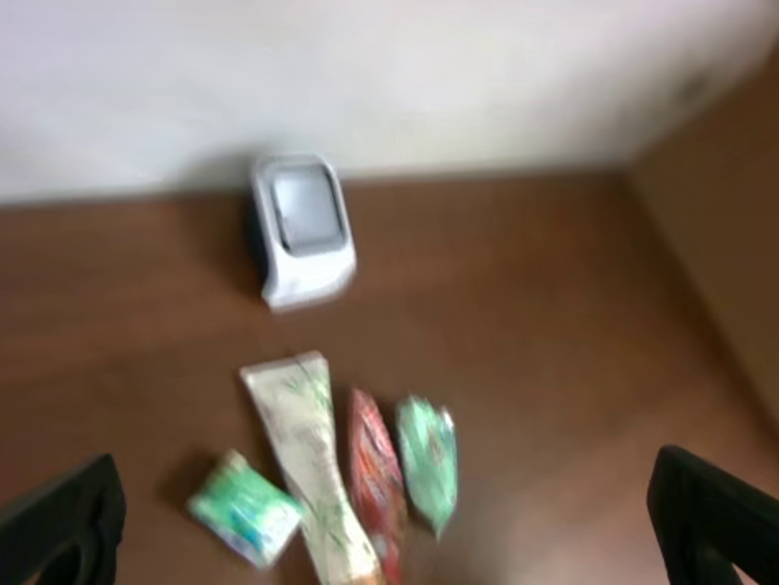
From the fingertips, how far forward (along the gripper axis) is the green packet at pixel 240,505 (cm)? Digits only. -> 21.8
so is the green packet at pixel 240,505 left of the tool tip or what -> Yes
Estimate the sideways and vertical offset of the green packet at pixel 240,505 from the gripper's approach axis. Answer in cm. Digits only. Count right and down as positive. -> [-11.2, 25.1]
